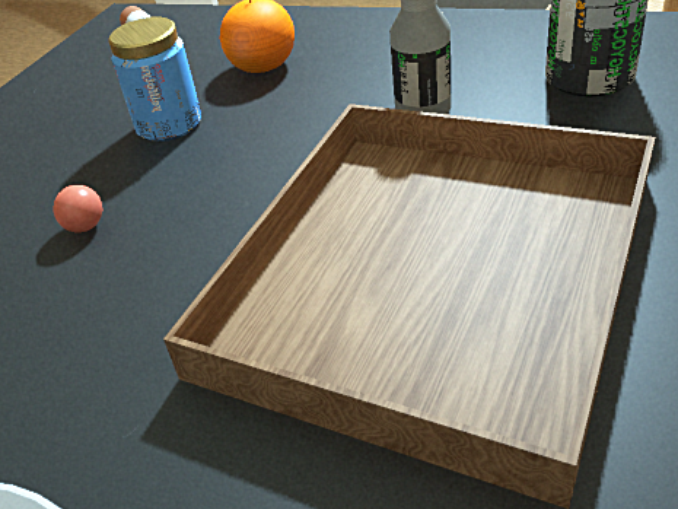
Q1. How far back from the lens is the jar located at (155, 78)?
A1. approximately 64.6 centimetres

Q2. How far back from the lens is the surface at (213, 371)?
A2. approximately 43.7 centimetres

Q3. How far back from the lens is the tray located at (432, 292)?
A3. approximately 49.5 centimetres

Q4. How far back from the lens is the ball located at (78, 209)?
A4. approximately 57.0 centimetres

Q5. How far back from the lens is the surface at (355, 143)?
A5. approximately 64.5 centimetres

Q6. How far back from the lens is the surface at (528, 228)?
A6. approximately 53.3 centimetres

